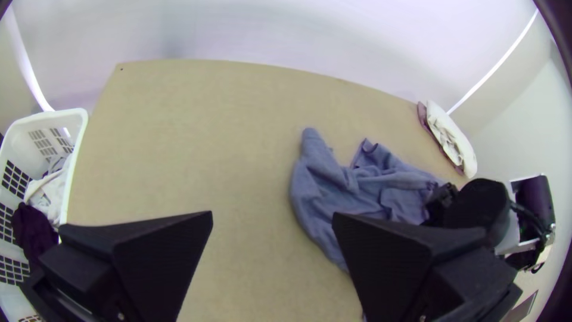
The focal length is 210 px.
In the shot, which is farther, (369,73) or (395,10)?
(369,73)

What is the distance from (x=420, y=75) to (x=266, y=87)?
663 mm

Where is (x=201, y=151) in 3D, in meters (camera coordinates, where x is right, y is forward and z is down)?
(-0.113, 0.315, -0.022)

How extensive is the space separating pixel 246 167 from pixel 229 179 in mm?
35

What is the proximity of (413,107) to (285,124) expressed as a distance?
0.56 metres

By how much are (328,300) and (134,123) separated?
0.44 m

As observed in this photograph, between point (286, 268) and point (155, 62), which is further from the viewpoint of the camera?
point (155, 62)

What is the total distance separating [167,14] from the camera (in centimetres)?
33.9

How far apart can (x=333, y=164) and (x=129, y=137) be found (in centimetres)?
35.1

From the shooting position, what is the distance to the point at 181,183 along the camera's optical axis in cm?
28.4

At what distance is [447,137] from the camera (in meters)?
0.51

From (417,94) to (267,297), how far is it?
940 millimetres

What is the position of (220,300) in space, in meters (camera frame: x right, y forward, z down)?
(-0.068, 0.226, 0.182)

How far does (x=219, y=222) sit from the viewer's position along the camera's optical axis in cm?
27.6

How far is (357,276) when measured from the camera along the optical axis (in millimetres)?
77

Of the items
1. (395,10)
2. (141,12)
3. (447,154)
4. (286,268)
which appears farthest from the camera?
(447,154)

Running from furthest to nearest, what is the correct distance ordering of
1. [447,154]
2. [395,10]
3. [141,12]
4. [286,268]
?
1. [447,154]
2. [395,10]
3. [141,12]
4. [286,268]

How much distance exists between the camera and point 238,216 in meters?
0.29

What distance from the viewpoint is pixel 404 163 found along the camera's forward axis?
40.8cm

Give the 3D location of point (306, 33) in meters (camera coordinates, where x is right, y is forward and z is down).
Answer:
(0.092, 0.458, -0.349)

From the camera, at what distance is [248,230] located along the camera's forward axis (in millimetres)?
282

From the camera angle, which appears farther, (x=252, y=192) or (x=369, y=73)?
(x=369, y=73)

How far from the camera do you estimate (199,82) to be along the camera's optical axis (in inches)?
14.89
